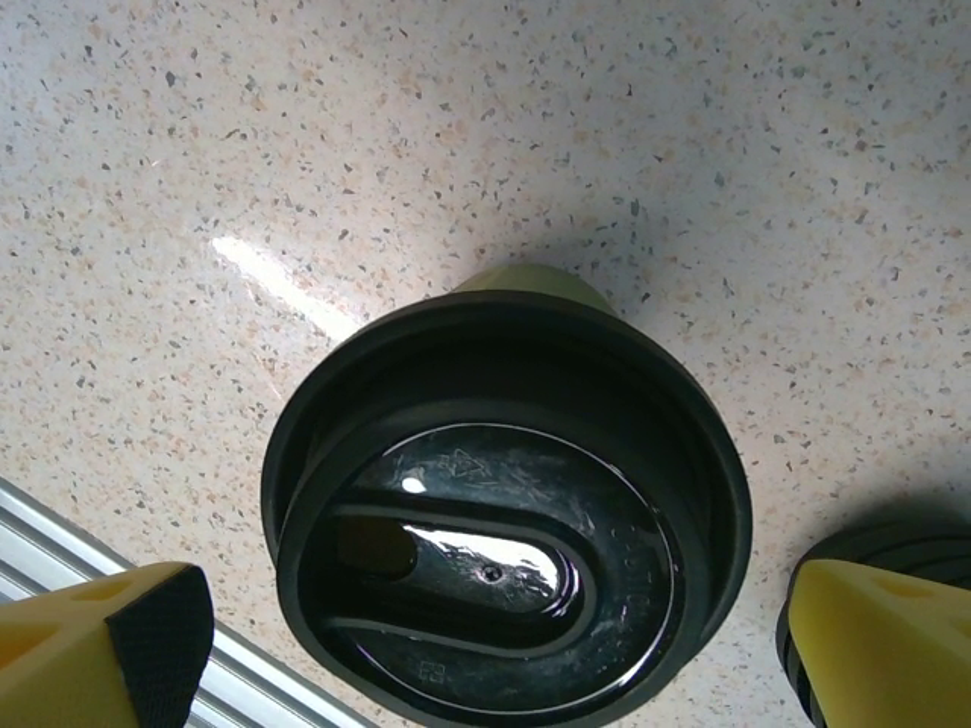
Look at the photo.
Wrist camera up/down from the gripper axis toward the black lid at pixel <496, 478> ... Up.
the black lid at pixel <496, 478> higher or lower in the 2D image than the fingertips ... Higher.
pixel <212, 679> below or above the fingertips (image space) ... Below.
